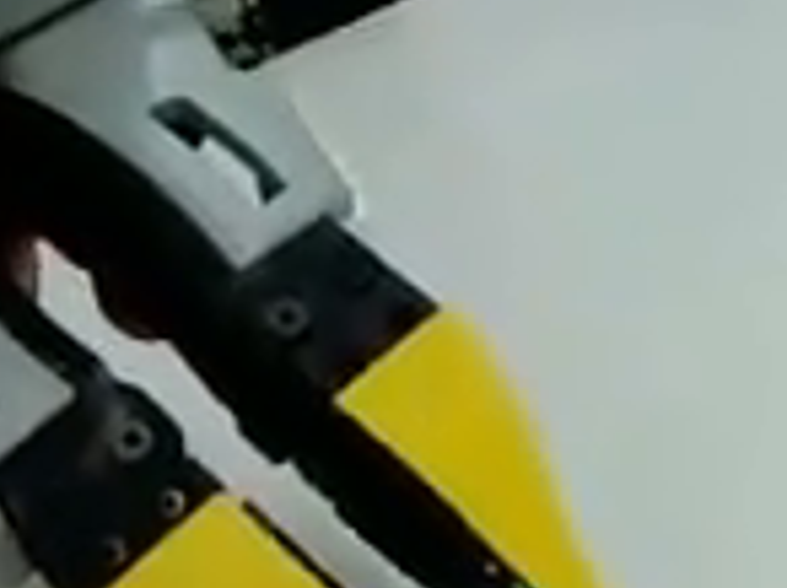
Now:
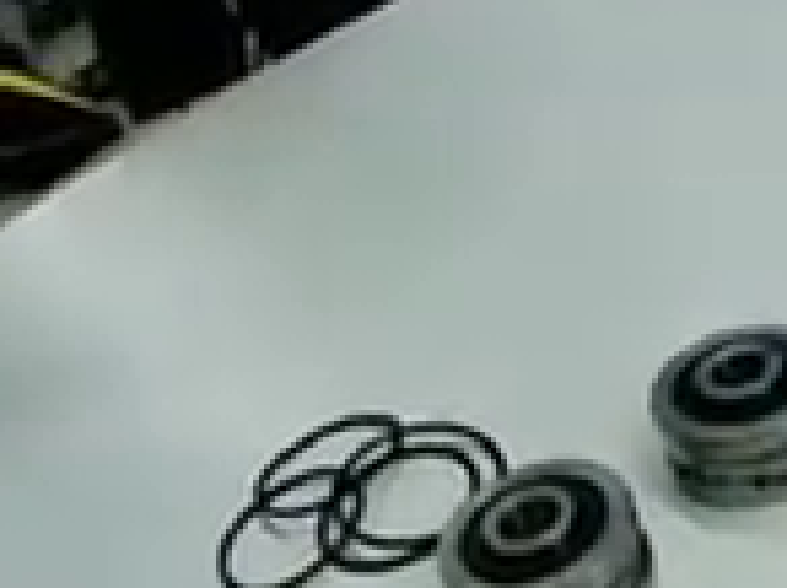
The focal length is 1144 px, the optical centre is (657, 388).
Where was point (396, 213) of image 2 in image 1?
hidden
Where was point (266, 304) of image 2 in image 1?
hidden
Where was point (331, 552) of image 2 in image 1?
out of view
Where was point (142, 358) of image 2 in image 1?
hidden
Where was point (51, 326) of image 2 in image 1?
out of view
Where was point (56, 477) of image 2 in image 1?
out of view
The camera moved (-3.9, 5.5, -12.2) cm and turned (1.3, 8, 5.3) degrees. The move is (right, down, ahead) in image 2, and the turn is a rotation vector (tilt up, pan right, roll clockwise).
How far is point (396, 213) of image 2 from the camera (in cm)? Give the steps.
Same point in image 1: hidden, so can't triangulate
Estimated depth ≈ 42.3 cm
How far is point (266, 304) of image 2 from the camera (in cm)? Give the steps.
Same point in image 1: hidden, so can't triangulate
Estimated depth ≈ 38.9 cm
